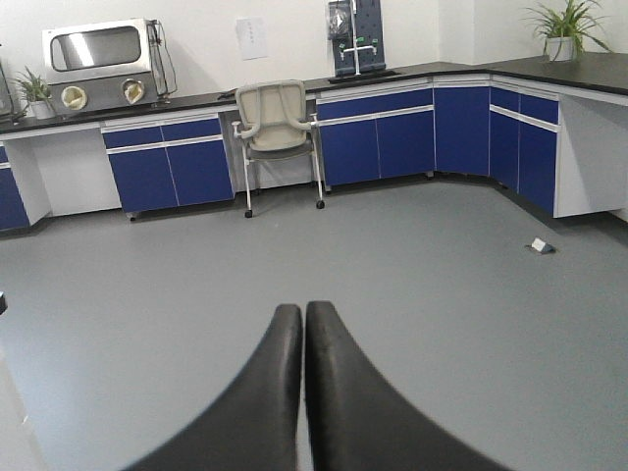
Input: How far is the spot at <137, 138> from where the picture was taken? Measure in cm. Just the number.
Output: 322
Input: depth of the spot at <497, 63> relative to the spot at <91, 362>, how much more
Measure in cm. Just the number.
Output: 123
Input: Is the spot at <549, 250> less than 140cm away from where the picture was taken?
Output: No.
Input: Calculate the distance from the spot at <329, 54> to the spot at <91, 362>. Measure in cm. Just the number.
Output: 282
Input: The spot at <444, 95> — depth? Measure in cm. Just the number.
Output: 316
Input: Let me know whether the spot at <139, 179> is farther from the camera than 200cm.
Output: Yes.
